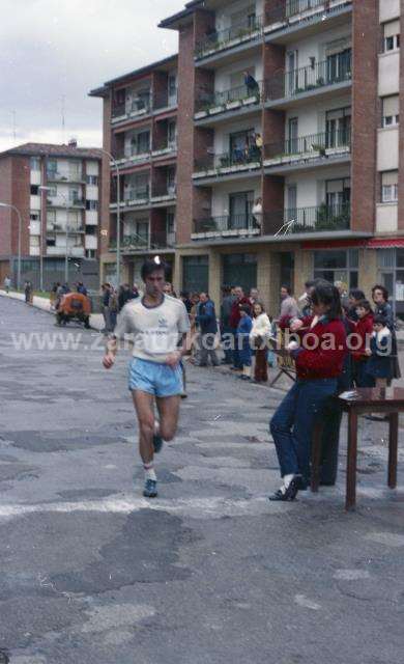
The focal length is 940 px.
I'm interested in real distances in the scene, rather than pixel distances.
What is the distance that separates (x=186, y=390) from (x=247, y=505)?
888 centimetres

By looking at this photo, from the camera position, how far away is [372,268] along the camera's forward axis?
35.0 metres

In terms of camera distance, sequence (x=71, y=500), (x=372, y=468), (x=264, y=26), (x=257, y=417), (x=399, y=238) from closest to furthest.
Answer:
(x=71, y=500), (x=372, y=468), (x=257, y=417), (x=399, y=238), (x=264, y=26)

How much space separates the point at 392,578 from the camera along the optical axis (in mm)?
5523

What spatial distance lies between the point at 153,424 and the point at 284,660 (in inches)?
141

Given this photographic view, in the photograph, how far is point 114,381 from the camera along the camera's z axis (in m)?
17.5

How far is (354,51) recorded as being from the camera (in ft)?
115

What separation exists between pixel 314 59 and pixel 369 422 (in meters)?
28.5

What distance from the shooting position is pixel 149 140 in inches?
2120

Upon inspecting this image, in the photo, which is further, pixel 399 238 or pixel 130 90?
pixel 130 90

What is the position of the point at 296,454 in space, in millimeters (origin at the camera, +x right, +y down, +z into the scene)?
(785, 1017, 7797)

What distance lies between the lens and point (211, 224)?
149 ft

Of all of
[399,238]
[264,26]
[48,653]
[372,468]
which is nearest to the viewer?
[48,653]

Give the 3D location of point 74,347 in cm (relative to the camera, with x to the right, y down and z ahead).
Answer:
(-377, 44, 2772)

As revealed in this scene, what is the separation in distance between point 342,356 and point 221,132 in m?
39.2

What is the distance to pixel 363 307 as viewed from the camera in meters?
12.9

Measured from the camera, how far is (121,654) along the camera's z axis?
13.9ft

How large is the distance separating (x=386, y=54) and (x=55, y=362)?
19.7m

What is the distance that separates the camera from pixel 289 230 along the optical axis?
38969 mm

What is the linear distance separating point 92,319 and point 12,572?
4149cm

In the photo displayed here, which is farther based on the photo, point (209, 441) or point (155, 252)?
point (155, 252)

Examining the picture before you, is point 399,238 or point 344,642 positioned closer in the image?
point 344,642

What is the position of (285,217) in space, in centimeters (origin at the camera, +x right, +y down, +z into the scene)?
(351, -482, 3966)
